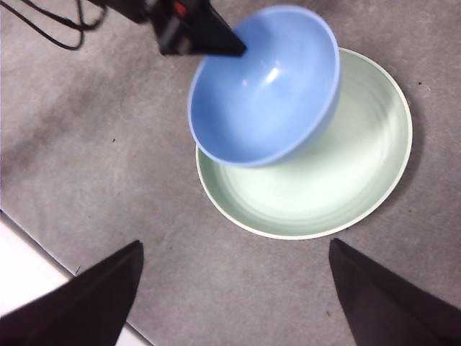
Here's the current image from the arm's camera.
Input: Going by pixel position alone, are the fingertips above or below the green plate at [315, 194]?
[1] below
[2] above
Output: [1] below
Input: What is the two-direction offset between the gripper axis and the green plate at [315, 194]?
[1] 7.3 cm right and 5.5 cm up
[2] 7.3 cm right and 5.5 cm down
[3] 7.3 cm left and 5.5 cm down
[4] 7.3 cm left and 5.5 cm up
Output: [2] 7.3 cm right and 5.5 cm down
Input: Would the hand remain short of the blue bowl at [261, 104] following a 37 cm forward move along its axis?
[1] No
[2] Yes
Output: [1] No
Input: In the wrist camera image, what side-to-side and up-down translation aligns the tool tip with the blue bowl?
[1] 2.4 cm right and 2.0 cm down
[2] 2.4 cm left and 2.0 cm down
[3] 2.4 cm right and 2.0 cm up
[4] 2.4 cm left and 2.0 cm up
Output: [3] 2.4 cm right and 2.0 cm up
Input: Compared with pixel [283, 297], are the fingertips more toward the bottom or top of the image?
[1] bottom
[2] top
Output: [2] top
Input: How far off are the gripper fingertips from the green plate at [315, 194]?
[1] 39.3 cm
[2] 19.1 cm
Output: [2] 19.1 cm
